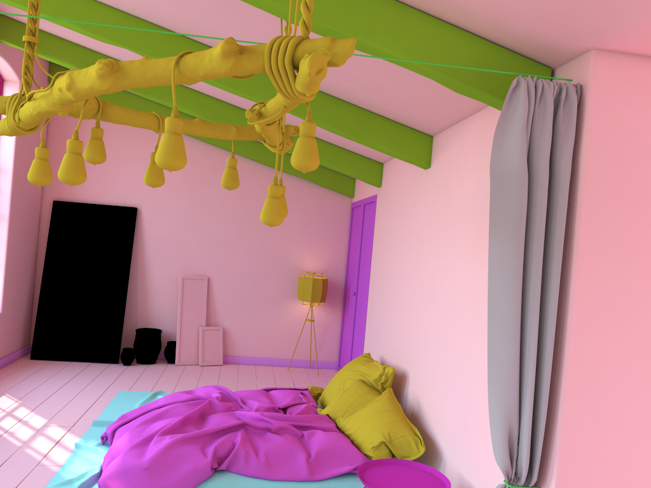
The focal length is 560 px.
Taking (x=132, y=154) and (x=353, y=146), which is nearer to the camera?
(x=353, y=146)

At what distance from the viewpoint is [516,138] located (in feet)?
9.02

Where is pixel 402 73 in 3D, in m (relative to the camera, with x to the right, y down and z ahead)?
(0.52, -1.21, 3.84)

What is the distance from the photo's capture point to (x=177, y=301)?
328 inches

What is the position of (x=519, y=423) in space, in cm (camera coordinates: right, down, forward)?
(97, 86, 280)

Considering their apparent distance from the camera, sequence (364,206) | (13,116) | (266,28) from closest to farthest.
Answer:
(13,116)
(266,28)
(364,206)

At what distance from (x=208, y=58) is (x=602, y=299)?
7.00 ft

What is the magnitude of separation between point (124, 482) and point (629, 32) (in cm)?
393

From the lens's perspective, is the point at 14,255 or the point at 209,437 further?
the point at 14,255

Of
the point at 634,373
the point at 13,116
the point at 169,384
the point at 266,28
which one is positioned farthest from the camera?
the point at 169,384

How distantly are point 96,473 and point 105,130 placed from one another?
5417mm

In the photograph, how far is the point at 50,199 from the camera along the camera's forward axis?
317 inches

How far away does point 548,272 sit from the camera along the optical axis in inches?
109

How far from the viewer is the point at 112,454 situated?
4273mm

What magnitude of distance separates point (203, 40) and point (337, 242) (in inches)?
177

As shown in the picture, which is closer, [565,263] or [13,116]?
[13,116]

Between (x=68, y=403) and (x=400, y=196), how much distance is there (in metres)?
4.11

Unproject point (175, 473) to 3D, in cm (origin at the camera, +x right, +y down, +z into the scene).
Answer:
(-103, 153, 386)

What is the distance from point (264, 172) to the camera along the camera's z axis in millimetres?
8480

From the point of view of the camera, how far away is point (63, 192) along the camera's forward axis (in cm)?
808

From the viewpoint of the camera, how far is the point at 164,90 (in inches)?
254

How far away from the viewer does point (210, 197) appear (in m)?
8.37

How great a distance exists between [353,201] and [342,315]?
5.74 ft
